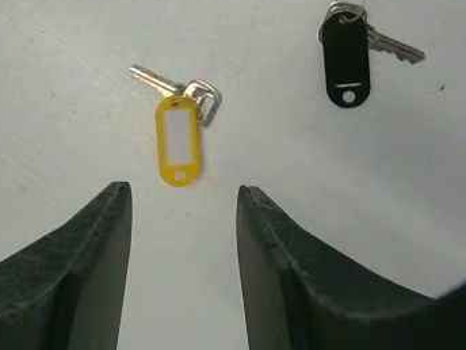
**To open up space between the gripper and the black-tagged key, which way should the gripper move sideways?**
left

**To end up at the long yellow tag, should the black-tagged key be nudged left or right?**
left

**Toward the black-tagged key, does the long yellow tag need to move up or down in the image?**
up

